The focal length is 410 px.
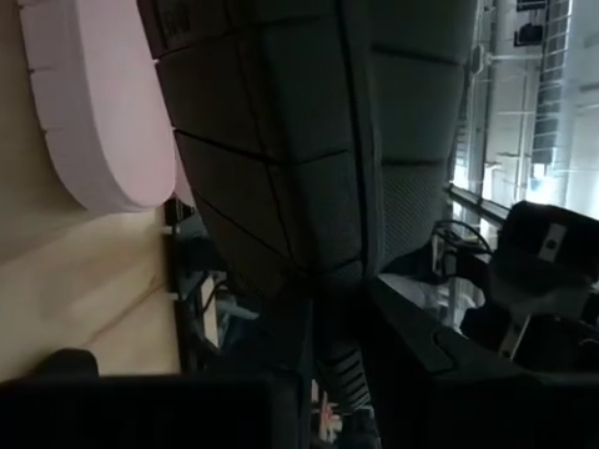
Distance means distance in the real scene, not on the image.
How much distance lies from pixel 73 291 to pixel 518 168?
4.61 metres

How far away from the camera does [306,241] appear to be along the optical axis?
9.4cm

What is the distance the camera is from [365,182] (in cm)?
9.3

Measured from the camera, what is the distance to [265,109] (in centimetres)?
8.4

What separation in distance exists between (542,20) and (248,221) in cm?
518.0

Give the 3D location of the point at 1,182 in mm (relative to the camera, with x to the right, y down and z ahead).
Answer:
(-242, -34, 324)

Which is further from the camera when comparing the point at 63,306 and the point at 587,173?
the point at 587,173

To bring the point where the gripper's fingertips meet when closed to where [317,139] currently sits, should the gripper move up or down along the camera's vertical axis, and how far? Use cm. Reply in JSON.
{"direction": "up", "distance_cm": 3.8}

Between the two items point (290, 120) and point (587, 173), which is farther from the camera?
point (587, 173)

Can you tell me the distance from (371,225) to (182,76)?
2.61 inches

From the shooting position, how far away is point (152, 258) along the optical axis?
590mm

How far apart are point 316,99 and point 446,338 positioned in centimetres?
5.2

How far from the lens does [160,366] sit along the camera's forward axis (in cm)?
61.5

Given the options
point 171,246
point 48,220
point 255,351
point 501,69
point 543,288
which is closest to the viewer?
point 255,351

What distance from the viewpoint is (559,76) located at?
12.833 ft

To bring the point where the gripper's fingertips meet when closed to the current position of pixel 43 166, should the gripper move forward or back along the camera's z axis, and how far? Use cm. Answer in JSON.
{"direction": "forward", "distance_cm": 26.1}

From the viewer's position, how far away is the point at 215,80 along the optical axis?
97 mm

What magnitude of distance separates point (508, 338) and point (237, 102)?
0.873 feet

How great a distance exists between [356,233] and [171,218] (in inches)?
22.77

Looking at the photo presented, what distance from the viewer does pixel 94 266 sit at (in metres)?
0.45

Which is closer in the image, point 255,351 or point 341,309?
point 255,351

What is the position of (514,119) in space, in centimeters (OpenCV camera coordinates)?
(228.8, -112.1, 429.2)

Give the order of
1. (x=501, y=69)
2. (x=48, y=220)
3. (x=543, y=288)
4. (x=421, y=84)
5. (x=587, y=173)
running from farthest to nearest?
1. (x=501, y=69)
2. (x=587, y=173)
3. (x=48, y=220)
4. (x=543, y=288)
5. (x=421, y=84)

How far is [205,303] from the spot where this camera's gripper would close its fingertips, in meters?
0.66

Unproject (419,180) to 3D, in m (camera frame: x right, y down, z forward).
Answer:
(0.030, -0.011, 0.100)

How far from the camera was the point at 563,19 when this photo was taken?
3908mm

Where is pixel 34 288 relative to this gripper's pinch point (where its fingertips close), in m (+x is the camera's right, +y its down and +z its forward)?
(-0.248, 0.038, 0.250)
